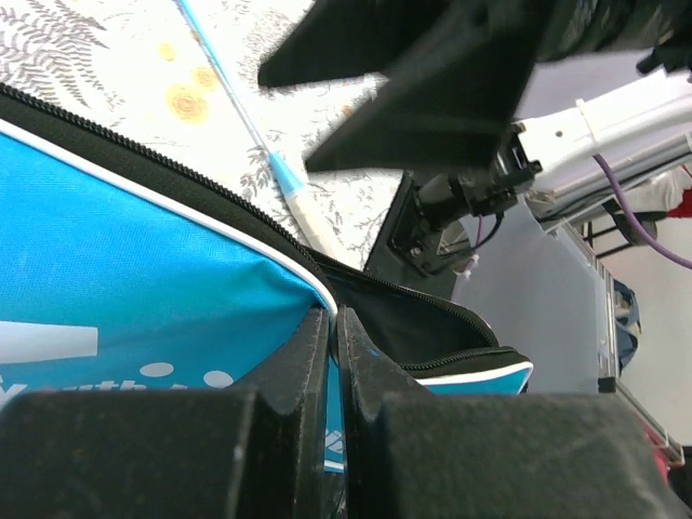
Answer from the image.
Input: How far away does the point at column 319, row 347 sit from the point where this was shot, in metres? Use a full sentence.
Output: From where the picture was taken, the point at column 319, row 347 is about 0.104 m away.
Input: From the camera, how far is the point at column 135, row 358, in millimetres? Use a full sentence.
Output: The point at column 135, row 358 is at a depth of 137 mm.
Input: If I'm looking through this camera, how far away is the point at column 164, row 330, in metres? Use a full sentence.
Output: Looking through the camera, the point at column 164, row 330 is about 0.133 m away.
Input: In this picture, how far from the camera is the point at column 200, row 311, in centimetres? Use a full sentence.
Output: Relative to the camera, the point at column 200, row 311 sits at a depth of 13.2 cm.
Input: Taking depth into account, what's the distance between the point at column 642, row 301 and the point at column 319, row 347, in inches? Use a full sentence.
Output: The straight-line distance between the point at column 642, row 301 and the point at column 319, row 347 is 112.6 in.
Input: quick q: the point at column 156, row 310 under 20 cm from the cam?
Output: yep
